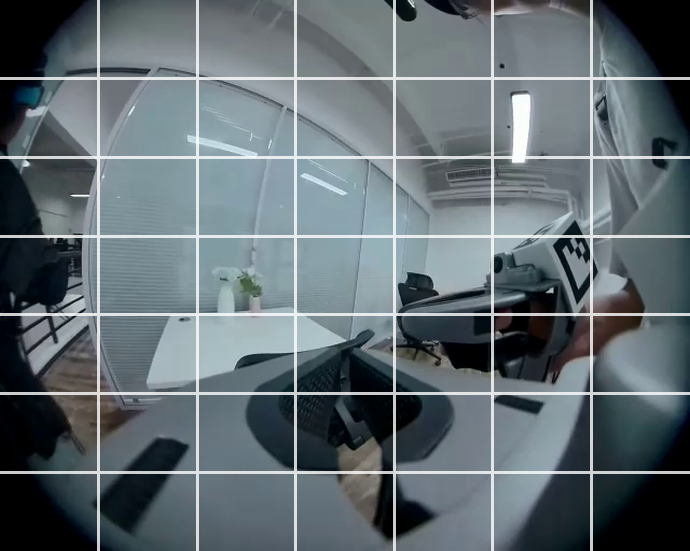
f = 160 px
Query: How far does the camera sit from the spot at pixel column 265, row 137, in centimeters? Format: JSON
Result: {"value_cm": 87.6}
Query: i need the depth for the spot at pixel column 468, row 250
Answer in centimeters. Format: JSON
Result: {"value_cm": 266.3}
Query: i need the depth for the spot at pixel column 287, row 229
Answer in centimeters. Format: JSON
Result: {"value_cm": 112.3}
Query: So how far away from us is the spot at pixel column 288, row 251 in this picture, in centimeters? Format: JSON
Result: {"value_cm": 115.2}
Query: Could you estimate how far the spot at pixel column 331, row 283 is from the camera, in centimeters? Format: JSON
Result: {"value_cm": 147.8}
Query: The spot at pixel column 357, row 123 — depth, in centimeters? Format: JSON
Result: {"value_cm": 140.3}
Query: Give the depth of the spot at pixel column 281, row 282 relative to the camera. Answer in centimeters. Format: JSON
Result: {"value_cm": 114.5}
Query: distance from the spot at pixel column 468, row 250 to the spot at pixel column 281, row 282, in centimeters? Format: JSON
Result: {"value_cm": 322.8}
